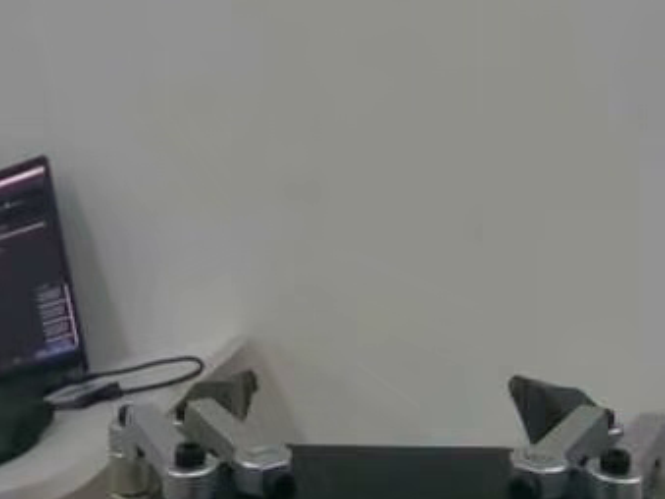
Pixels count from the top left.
How far does the spot at pixel (x=171, y=191) lie from the point of view of this shot? Reply in plain English.
Answer:
Its depth is about 0.759 metres.
Tell me how far it is between the spot at pixel (x=171, y=191) and the spot at pixel (x=587, y=325). Reply in plain English.
Answer:
About 0.486 metres.
What depth does the camera see the spot at pixel (x=57, y=22) at? Reply in plain English.
Answer:
Approximately 0.769 metres.
Can you tell how far the spot at pixel (x=428, y=130) is from the camera? Reply in plain English.
Answer:
About 0.681 metres from the camera.
I want to know how far the spot at pixel (x=658, y=240) is from the camera. Reply in plain English.
Answer:
Depth: 0.642 metres.
What's the as-the-crow-flies distance from the spot at pixel (x=57, y=22) to the spot at pixel (x=656, y=0)? Reply in plain English.
Answer:
They're about 0.666 metres apart.
